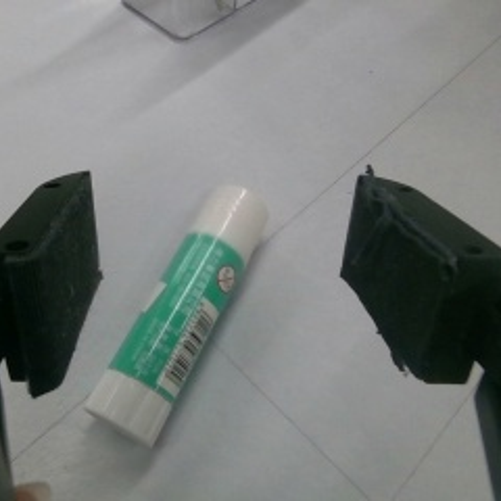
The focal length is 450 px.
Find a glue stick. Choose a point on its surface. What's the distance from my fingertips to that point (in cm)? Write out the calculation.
Where the fingertips would meet: at (212, 230), depth ≈ 10.8 cm
Glue stick: at (132, 399), depth ≈ 13.7 cm
Forward = object depth - fingertip depth = 13.7 - 10.8 = 2.9 cm
Right of the fingertips ≈ -2.3 cm
Down from the fingertips ≈ 5.0 cm
Distance = √(forward² + right² + down²) = √(2.9² + (-2.3)² + 5.0²) = 6.2 cm
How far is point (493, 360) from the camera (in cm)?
7.5
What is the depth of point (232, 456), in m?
0.150
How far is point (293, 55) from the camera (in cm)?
25.1
